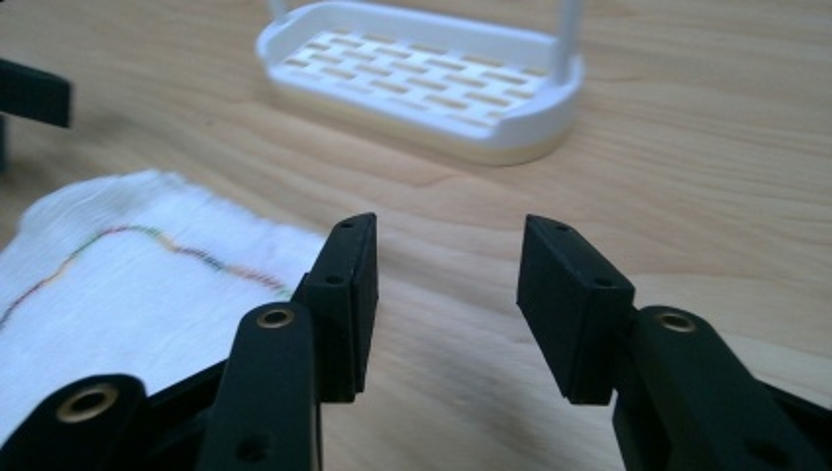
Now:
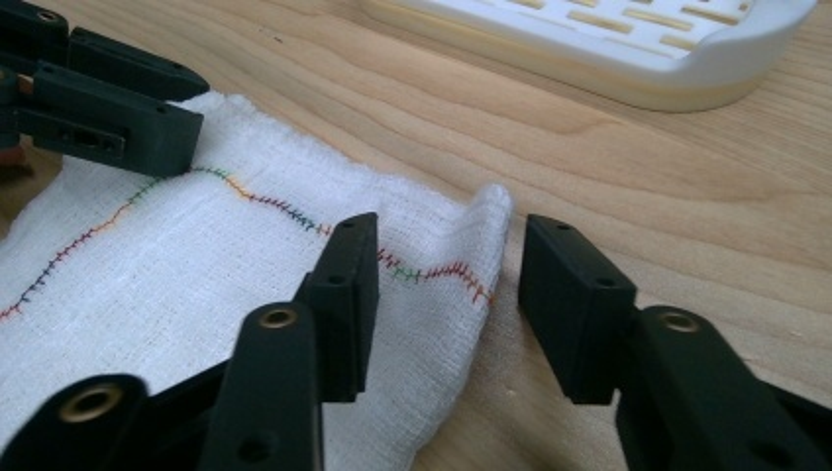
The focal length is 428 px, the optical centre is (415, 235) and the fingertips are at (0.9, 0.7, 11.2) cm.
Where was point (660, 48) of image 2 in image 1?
[484, 120]
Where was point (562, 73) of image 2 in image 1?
[421, 141]
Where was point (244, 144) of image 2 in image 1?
[173, 207]
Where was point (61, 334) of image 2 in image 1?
[17, 364]
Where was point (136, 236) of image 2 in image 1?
[79, 284]
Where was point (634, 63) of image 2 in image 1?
[463, 133]
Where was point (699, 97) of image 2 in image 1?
[514, 155]
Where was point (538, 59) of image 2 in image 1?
[402, 132]
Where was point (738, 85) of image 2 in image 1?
[542, 145]
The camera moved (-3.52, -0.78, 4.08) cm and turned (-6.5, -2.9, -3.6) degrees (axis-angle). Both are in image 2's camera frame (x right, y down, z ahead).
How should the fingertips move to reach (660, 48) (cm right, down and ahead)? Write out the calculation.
Match in image 1: (484, 120)
Lens distortion: small
Without the rotation = (484, 120) rotated by (6.5, 2.9, 3.6) degrees = (519, 70)
Shift in x = 519 - 660 = -141 px
Pixels from centre = 519 - 415 = 104 px
Depth = (focal length × move right - pixels from centre × move ahead) / shift = (428 × (-3.52) - 104 × 4.08) / (-141) = (-1506.56 - 424.32) / (-141) = -1930.88 / (-141) = 13.7 cm
Right of the camera = (x - centre x) × depth / focal length = (660 - 415) × 13.7 / 428 = 7.8 cm
Down from the camera = (y - centre y) × depth / focal length = (48 - 235) × 13.7 / 428 = -6.0 cm
Offset = (right, down, depth) - fingertips = (7.8, -6.0, 13.7) - (0.9, 0.7, 11.2) = (6.9, -6.7, 2.5) cm
Would closing now pinch that exact spot? no
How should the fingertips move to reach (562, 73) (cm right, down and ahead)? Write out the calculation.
Match in image 1: (421, 141)
Lens distortion: small
Without the rotation = (421, 141) rotated by (6.5, 2.9, 3.6) degrees = (451, 90)
Shift in x = 451 - 562 = -111 px
Pixels from centre = 451 - 415 = 36 px
Depth = (focal length × move right - pixels from centre × move ahead) / shift = (428 × (-3.52) - 36 × 4.08) / (-111) = (-1506.56 - 146.88) / (-111) = -1653.44 / (-111) = 14.9 cm
Right of the camera = (x - centre x) × depth / focal length = (562 - 415) × 14.9 / 428 = 5.1 cm
Down from the camera = (y - centre y) × depth / focal length = (73 - 235) × 14.9 / 428 = -5.6 cm
Offset = (right, down, depth) - fingertips = (5.1, -5.6, 14.9) - (0.9, 0.7, 11.2) = (4.2, -6.3, 3.7) cm
Would closing now pinch that exact spot? no
